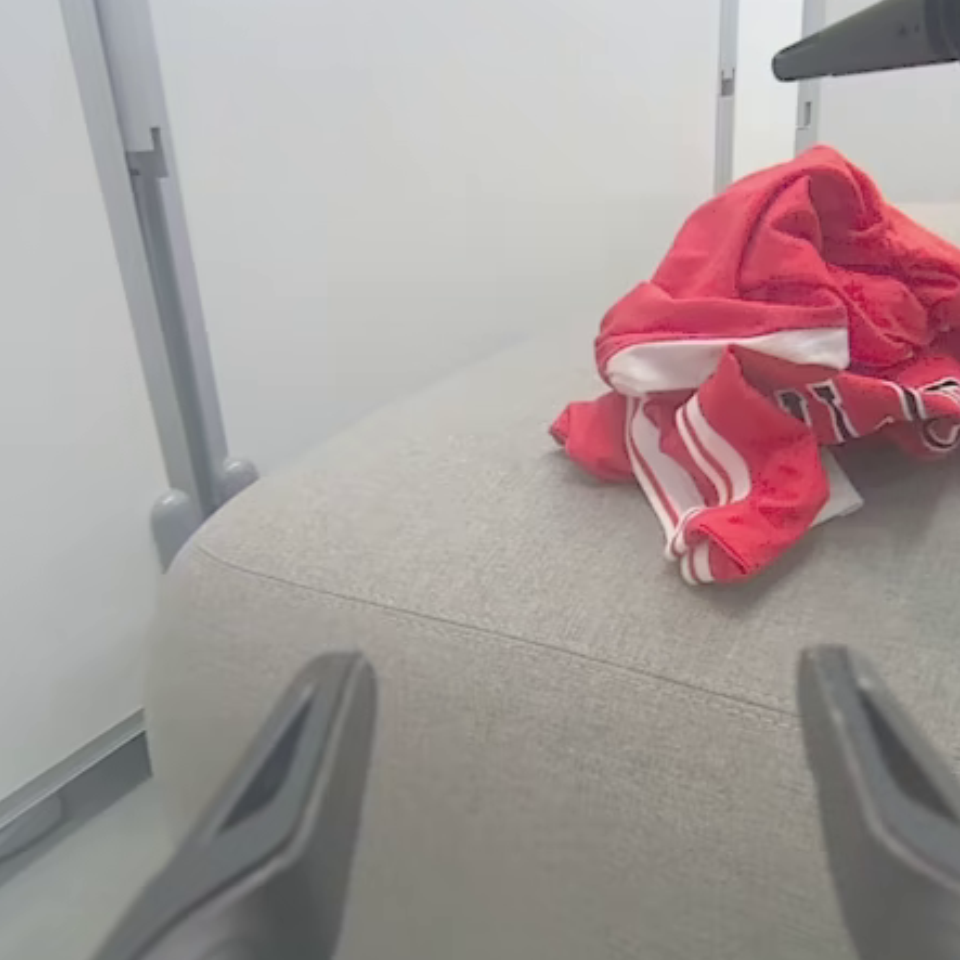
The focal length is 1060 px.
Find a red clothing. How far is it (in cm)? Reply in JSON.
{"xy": [811, 332], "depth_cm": 41.5}
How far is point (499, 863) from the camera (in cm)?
43.6
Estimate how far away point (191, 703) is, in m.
0.513
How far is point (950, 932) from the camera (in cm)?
6.7
